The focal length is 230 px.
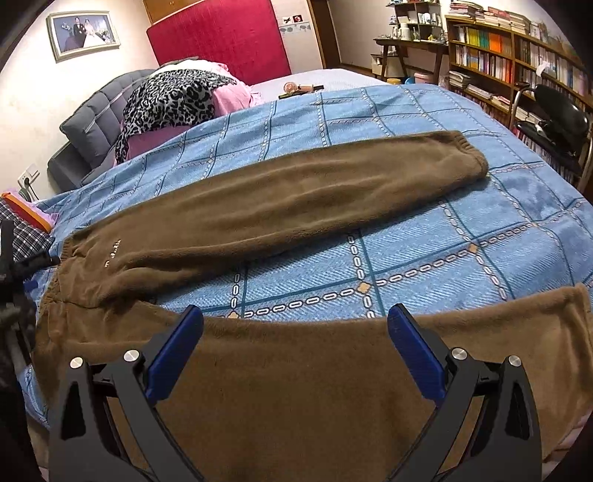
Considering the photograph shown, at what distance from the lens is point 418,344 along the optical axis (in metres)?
0.077

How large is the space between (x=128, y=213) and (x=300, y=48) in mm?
3615

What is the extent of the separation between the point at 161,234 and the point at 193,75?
3.730ft

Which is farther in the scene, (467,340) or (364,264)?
(364,264)

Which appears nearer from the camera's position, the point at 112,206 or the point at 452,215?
the point at 452,215

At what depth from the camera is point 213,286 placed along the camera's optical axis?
9.76 inches

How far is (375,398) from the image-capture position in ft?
0.405

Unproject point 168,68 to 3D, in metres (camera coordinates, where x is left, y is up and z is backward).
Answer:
(0.973, 1.352, -1.166)

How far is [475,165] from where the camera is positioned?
0.246 metres

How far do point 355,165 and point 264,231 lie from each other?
17.4cm

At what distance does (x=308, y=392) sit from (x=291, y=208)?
21.3 cm

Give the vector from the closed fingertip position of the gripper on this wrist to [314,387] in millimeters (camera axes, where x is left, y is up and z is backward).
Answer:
(-13, -68, -12)

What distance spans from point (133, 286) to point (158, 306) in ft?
0.175

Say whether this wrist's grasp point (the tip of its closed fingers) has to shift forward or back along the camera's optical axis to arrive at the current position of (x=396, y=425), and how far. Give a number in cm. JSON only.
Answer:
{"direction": "back", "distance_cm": 2.4}

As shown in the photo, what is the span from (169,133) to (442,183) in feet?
3.506

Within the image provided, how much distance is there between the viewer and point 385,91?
1.646 ft

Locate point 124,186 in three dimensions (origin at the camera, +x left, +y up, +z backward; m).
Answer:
(0.499, 0.166, -0.523)

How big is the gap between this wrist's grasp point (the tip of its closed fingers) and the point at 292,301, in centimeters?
8.8

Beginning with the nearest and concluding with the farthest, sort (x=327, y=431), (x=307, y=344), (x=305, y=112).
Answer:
(x=327, y=431), (x=307, y=344), (x=305, y=112)

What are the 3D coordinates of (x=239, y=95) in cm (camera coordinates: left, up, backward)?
(30.2, 82.1, -105.1)

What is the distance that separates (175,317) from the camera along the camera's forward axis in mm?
218

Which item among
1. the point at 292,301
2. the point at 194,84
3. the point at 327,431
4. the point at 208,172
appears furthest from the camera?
the point at 194,84

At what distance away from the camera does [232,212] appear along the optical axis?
31.7 cm

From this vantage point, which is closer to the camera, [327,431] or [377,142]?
[327,431]

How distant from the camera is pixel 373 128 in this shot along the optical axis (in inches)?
16.17

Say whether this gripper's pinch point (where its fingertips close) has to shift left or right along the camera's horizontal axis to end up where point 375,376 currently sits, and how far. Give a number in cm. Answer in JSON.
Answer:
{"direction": "right", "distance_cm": 5.6}

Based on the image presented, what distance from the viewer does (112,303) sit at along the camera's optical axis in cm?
23.9
